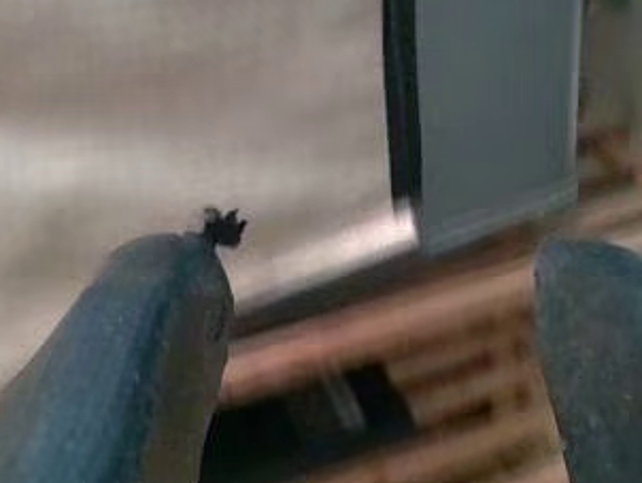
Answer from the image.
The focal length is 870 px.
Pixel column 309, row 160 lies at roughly 30.8 cm from the camera.
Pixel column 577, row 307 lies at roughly 8.7 cm from the camera.
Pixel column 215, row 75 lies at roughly 27.5 cm from the camera.
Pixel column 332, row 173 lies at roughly 31.4 cm from the camera.
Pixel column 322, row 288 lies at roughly 35.0 cm from the camera.
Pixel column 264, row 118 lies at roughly 29.2 cm from the camera.
